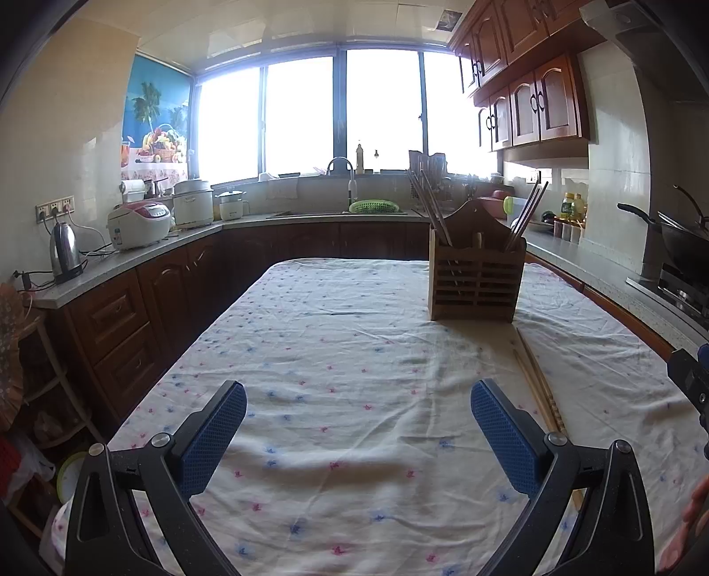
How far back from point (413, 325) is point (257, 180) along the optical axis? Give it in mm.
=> 1555 mm
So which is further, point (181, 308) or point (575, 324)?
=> Point (181, 308)
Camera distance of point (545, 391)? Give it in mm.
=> 259 mm
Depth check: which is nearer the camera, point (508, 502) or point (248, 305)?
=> Point (508, 502)
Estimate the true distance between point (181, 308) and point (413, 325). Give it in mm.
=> 1219 mm
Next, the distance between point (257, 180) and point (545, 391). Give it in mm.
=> 2296 mm
